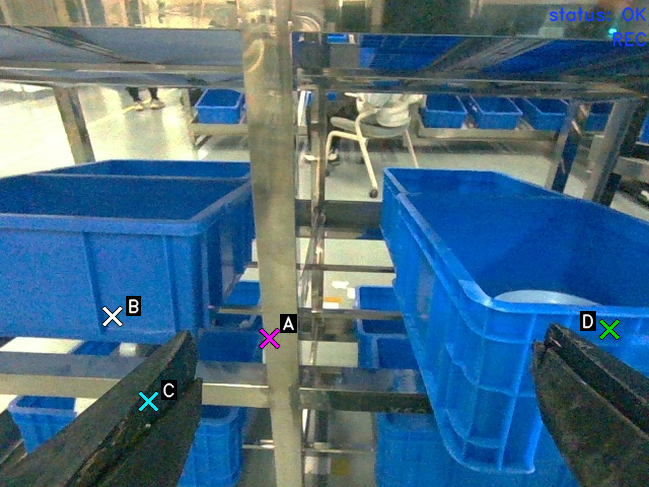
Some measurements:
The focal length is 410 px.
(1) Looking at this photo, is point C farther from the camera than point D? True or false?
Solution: false
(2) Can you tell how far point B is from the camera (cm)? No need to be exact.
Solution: 53 cm, roughly.
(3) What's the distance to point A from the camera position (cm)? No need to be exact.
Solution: Maybe 45 cm.
